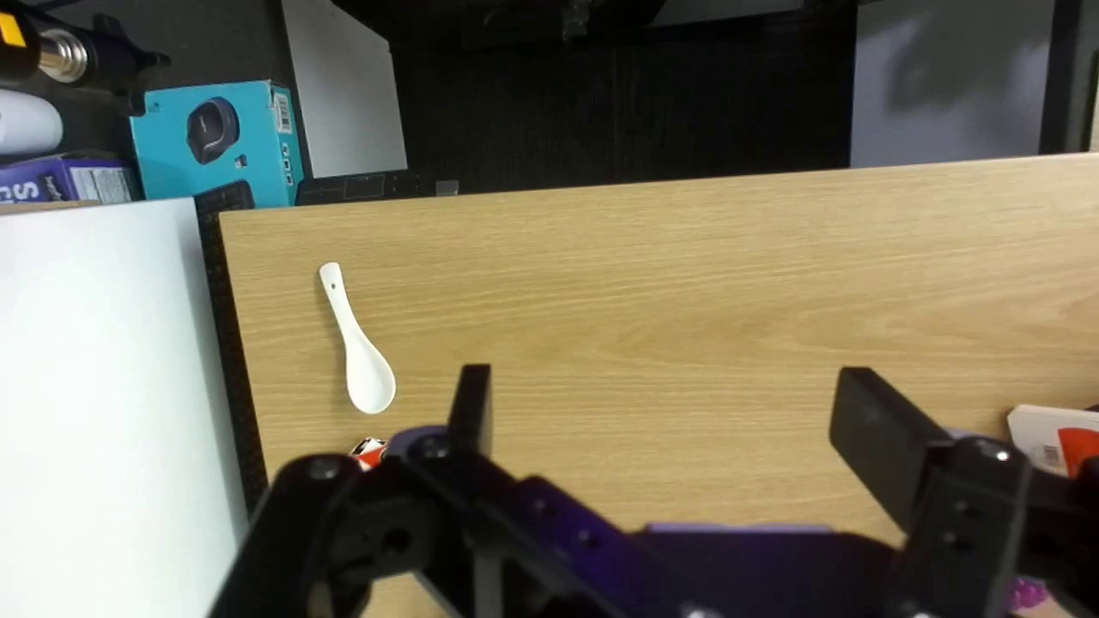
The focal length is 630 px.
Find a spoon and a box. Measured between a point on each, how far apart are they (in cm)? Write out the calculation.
Spoon: pixel (372, 383), depth ≈ 53.9 cm
Box: pixel (215, 131), depth ≈ 59.1 cm
Difference across the image ≈ 28.1 cm
Depth difference = 59.1 - 53.9 = 5.2 cm
Distance = sqrt(difference across the image^2 + depth difference^2) = sqrt(28.1^2 + 5.2^2) = 28.6 cm
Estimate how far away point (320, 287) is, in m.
0.56
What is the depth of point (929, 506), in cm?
9.3
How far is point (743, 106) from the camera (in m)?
1.25
